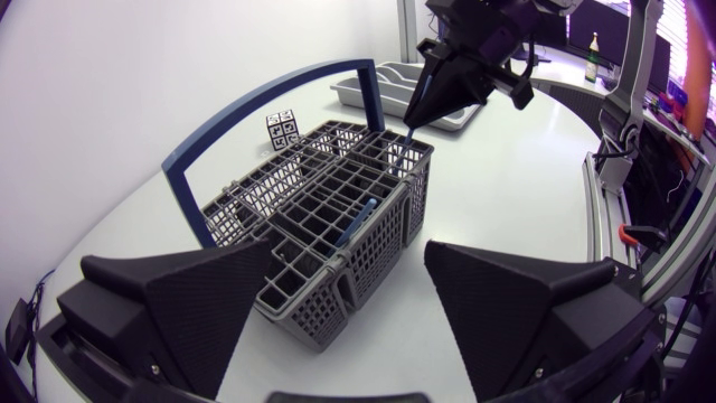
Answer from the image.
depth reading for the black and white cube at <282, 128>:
0.499 metres
